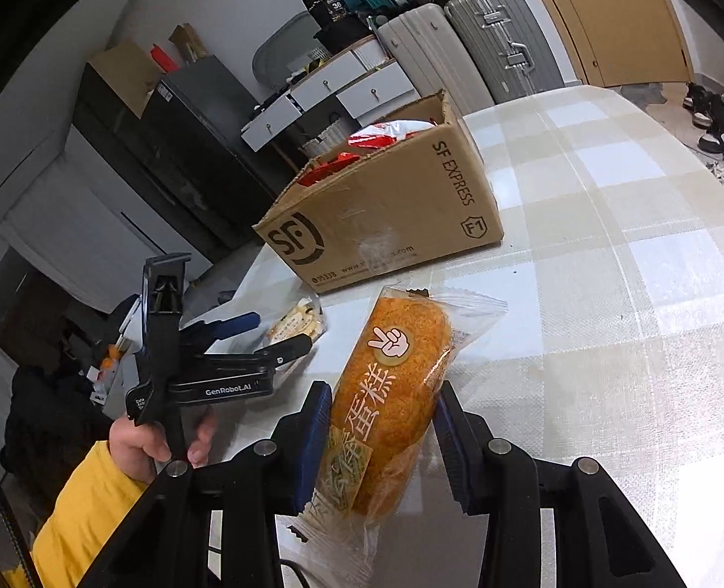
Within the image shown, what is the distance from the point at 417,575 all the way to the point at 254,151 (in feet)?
6.866

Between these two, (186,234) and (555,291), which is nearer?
(555,291)

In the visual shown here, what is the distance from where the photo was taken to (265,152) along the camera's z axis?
6.239ft

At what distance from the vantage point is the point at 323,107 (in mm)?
1553

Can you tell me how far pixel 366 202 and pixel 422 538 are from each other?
0.239 m

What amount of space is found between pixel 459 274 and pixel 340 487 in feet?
0.652

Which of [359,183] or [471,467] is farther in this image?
[359,183]

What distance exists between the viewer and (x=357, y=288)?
1.062 ft

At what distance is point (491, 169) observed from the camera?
32.3 centimetres

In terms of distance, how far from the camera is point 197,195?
220.3cm

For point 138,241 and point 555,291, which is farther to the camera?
point 138,241

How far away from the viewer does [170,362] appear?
0.192m

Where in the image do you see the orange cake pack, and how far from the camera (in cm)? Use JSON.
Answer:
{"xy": [390, 393], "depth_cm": 10.5}

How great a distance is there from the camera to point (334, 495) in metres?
0.099

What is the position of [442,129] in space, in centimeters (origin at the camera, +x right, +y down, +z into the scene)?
(5.2, -11.0, 17.7)

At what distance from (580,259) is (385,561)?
0.248 m

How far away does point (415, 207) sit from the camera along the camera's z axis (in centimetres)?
22.9

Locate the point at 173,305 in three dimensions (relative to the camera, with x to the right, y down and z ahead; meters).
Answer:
(-0.141, 0.006, 0.196)
